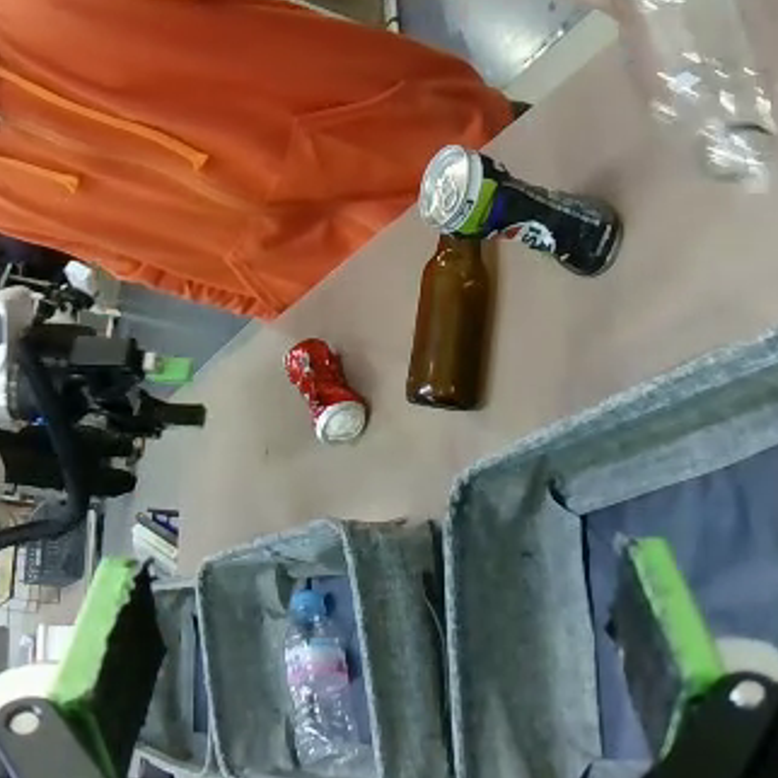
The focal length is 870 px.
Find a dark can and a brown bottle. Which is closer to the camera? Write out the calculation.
Dark can: pixel (472, 196), depth: about 51.7 cm
Brown bottle: pixel (445, 378), depth: about 66.3 cm
Compare the depths: 51.7 < 66.3
Closer to the camera: dark can
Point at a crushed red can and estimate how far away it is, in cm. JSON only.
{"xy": [315, 373], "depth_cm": 85.9}
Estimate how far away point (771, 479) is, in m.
0.42
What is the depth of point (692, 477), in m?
0.46
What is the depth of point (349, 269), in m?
0.92
